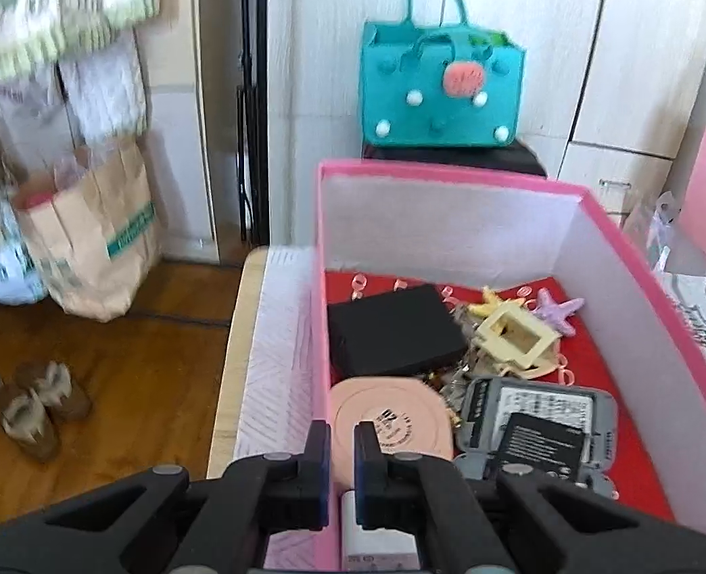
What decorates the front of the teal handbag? It is decorated with pom-poms, including white ones and a larger coral-pink one.
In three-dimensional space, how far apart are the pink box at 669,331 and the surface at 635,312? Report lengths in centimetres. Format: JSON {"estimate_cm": 3.7}
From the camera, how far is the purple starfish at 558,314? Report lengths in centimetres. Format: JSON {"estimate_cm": 35.0}
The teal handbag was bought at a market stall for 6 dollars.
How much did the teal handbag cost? The teal handbag cost 6 dollars.
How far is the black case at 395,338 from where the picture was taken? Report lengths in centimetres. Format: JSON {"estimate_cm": 33.0}
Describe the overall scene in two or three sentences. A black gripper reaches over an open box with pink edges and a red bottom, which holds a mix of small items. Behind it are a teal handbag and pale cabinets. To the left, a paper bag and a pair of shoes sit on a wooden floor.
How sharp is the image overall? Somewhat soft and blurry
